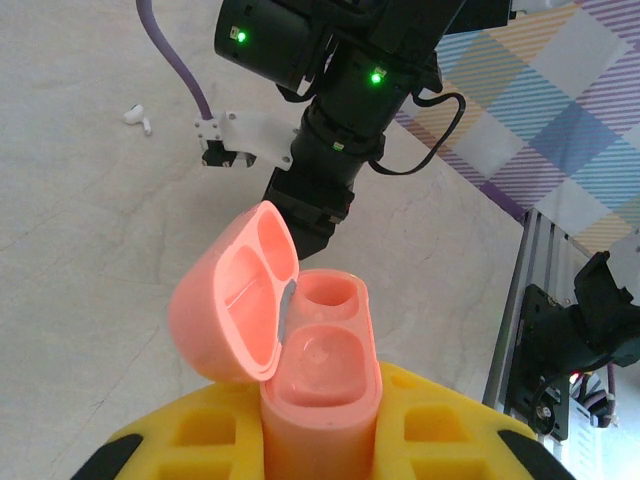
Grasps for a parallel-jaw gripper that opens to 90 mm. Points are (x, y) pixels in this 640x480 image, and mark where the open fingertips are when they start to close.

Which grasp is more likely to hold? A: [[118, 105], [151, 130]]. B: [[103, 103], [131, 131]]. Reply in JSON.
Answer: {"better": "A", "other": "slips"}

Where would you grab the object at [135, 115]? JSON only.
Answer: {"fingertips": [[121, 108], [147, 127]]}

